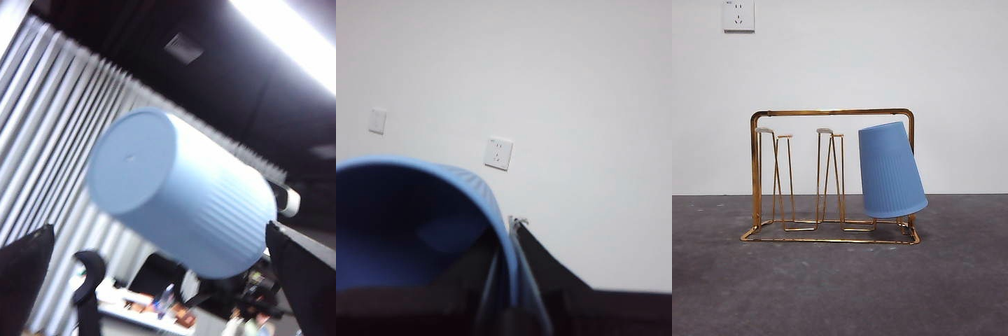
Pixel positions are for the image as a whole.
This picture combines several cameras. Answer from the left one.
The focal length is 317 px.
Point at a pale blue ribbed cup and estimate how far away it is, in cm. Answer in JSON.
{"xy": [170, 195], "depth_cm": 13.8}
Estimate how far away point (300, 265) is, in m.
0.11
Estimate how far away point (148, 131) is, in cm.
15.8
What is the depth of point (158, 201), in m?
0.14
